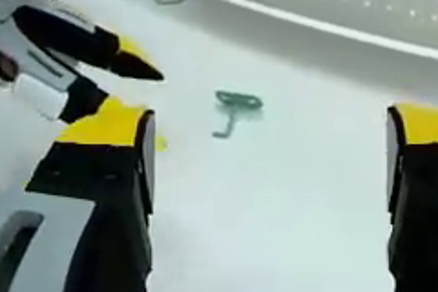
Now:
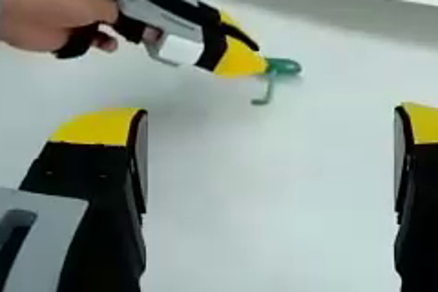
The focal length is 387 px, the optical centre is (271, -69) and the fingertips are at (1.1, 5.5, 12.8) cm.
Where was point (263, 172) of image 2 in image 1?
[223, 204]
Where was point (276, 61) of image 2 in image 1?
[238, 94]
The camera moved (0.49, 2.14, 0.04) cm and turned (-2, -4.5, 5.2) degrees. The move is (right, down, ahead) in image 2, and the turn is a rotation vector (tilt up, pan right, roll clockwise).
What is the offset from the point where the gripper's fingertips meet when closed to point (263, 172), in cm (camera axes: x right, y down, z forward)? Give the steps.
Same point in image 1: (223, 204)
Lens distortion: too large to triangulate
Depth by eye: about 23.4 cm
Right of the camera: about -0.5 cm
Down from the camera: about 17.0 cm
Offset = (right, down, depth) - fingertips = (-0.5, 17.0, 23.4) - (1.1, 5.5, 12.8) = (-1.6, 11.5, 10.6) cm
Between the fingers? no
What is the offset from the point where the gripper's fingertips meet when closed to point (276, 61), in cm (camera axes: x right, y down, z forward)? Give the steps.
Same point in image 1: (238, 94)
Lens distortion: too large to triangulate
Depth by eye: about 32.6 cm
Right of the camera: about 0.5 cm
Down from the camera: about 11.4 cm
Offset = (right, down, depth) - fingertips = (0.5, 11.4, 32.6) - (1.1, 5.5, 12.8) = (-0.6, 5.9, 19.8) cm
Between the fingers? no
